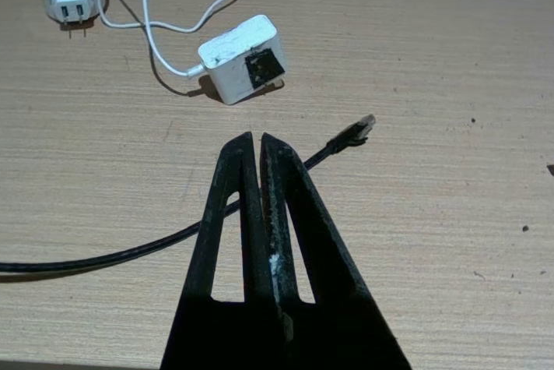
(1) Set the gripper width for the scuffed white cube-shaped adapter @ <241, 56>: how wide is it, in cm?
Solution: about 5.9 centimetres
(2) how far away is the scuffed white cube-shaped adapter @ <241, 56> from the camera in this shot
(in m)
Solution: about 0.380 metres
